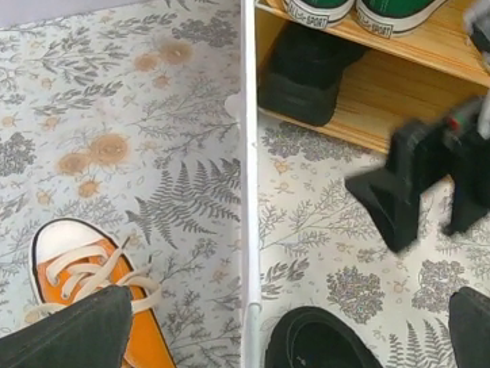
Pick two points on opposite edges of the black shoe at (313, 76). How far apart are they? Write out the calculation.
Real size ≈ 8.1 cm
Opposite edges: (270, 59), (339, 87)
Apparent size = √((339 - 270)² + (87 - 59)²) = 74 px
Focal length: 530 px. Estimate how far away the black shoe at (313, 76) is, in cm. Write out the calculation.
Depth = focal length · real size / apparent size = 530 · 8.1 / 74 = 58.0 cm
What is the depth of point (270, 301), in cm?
51.9
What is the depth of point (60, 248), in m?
0.473
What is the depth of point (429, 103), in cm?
65.9
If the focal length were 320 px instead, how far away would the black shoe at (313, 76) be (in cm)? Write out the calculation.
Depth = focal length · real size / apparent size = 320 · 8.1 / 74 = 35.0 cm
